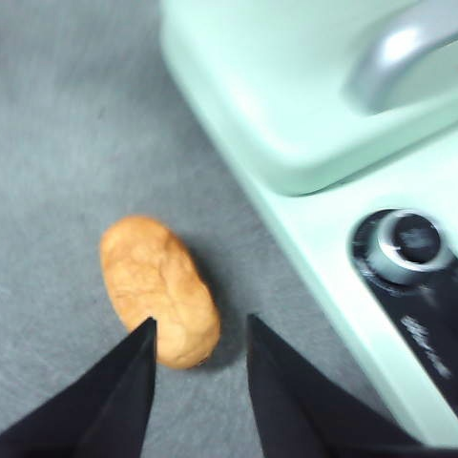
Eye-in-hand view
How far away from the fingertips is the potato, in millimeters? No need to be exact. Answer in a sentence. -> From the fingertips, the distance to the potato comes to 114 millimetres.
